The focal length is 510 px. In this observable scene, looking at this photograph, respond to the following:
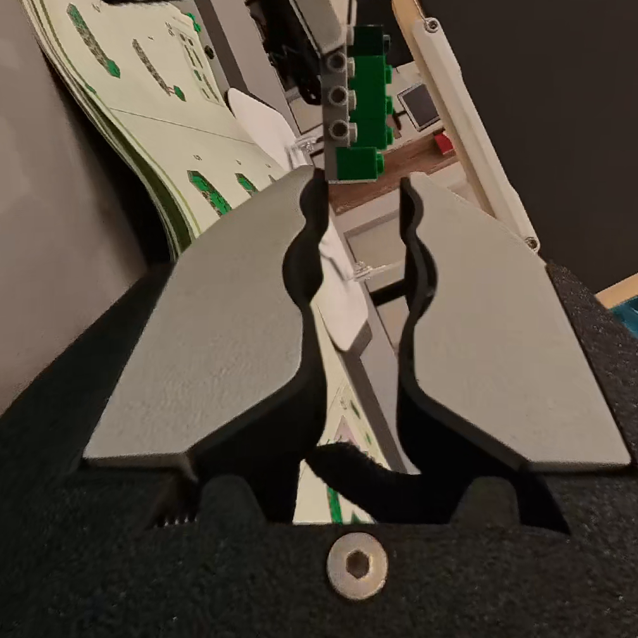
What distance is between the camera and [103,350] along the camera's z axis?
0.269 feet

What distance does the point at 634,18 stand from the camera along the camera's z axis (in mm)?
373

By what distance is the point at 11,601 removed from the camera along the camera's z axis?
60 mm

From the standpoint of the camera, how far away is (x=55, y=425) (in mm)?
73

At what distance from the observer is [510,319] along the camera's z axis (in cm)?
8.2

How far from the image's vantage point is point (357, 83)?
0.116 metres

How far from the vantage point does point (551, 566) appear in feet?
0.177

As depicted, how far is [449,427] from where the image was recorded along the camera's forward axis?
0.070 meters

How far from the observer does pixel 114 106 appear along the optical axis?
208 millimetres
